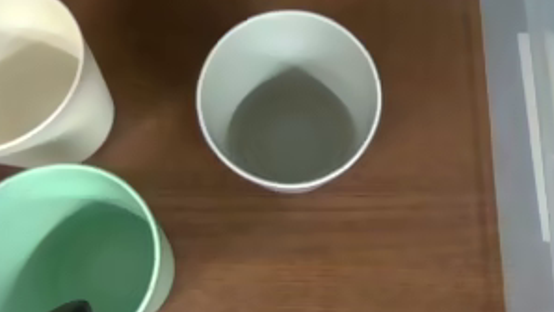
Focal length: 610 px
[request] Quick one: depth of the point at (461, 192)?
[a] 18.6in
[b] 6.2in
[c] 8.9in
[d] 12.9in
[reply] [d] 12.9in
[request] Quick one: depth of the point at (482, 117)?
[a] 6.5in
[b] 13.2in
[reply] [b] 13.2in
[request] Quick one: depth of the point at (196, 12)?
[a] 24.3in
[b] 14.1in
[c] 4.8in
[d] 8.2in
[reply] [b] 14.1in
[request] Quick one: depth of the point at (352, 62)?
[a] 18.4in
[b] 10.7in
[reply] [b] 10.7in
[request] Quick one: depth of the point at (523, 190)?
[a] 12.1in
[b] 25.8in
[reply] [a] 12.1in
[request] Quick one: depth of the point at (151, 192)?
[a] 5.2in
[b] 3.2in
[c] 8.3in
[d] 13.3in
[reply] [d] 13.3in
